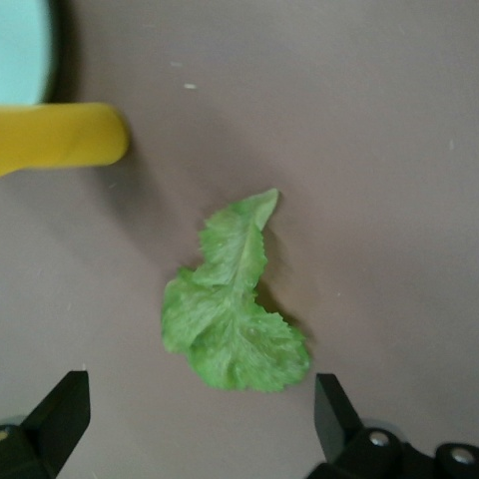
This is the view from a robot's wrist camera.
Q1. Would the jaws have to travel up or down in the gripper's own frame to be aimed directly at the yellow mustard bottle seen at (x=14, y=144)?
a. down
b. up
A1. b

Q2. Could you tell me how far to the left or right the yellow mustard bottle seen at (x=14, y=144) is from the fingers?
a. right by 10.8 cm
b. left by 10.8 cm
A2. b

